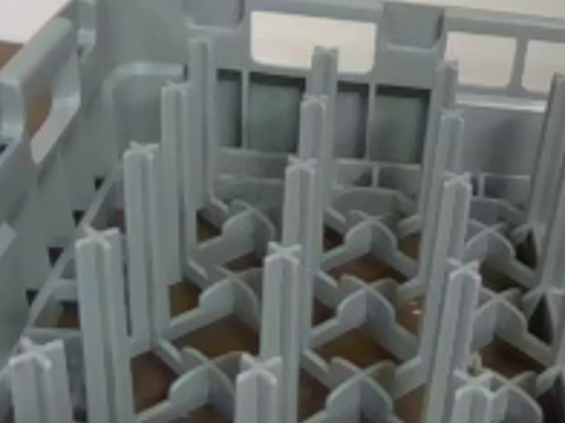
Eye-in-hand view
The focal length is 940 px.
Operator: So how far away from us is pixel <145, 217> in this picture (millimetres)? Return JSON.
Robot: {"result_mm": 366}
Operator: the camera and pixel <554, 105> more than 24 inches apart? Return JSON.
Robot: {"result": false}
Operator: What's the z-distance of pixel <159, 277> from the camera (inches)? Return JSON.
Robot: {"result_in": 14.7}
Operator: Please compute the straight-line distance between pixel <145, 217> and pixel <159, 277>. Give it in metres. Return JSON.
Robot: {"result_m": 0.024}
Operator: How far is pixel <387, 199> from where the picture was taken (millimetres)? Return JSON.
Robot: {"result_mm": 462}
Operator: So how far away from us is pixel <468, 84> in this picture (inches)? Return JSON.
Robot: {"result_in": 19.5}
